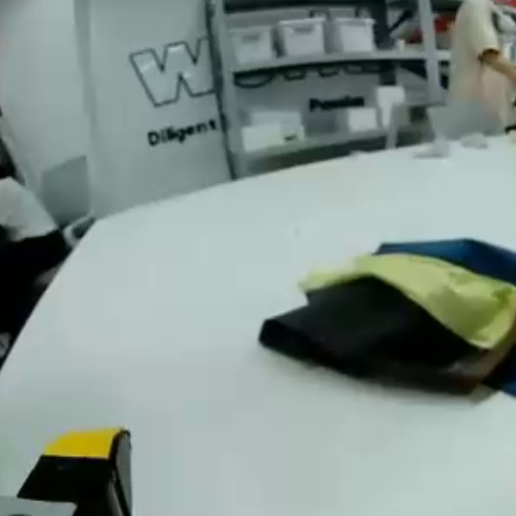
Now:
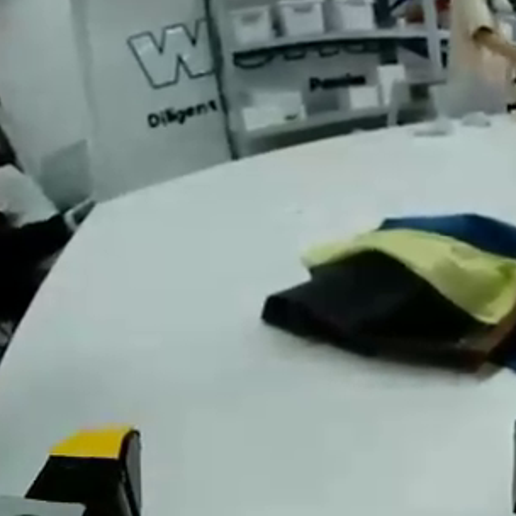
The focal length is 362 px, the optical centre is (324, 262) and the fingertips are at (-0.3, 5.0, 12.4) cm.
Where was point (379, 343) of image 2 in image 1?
[374, 368]
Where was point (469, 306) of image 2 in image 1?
[463, 331]
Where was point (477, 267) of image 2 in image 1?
[473, 292]
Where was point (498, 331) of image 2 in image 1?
[492, 356]
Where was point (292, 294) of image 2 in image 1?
[289, 318]
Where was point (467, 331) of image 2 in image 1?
[461, 356]
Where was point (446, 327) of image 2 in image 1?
[440, 352]
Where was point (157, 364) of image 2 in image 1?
[153, 380]
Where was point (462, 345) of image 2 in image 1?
[456, 369]
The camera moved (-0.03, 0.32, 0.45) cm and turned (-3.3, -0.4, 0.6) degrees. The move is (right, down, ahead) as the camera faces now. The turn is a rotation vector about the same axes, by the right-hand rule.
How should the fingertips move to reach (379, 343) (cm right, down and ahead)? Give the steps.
Same point in image 1: (374, 368)
Lens distortion: small
Without the rotation = (374, 368) rotated by (3.3, 0.4, -0.6) degrees = (377, 345)
Parallax in x = 377 − 379 = -2 px, too small to triangulate
Depth ≈ 27.4 cm
Right of the camera ≈ 4.2 cm
Down from the camera ≈ 6.3 cm
From the fingertips = (right, down, depth) − fingertips = (4.2, 6.3, 27.4) − (-0.3, 5.0, 12.4) = (4.5, 1.3, 15.0) cm
Is that point where the fingertips would close? no
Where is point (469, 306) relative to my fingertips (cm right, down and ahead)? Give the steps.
Same point in image 1: (463, 331)
Lens distortion: small
Without the rotation = (463, 331) rotated by (3.3, 0.4, -0.6) degrees = (465, 308)
Parallax in x = 465 − 469 = -4 px, too small to triangulate
Depth ≈ 26.3 cm
Right of the camera ≈ 11.2 cm
Down from the camera ≈ 3.4 cm
From the fingertips = (right, down, depth) − fingertips = (11.2, 3.4, 26.3) − (-0.3, 5.0, 12.4) = (11.5, -1.6, 13.9) cm
Is that point where the fingertips would close? no
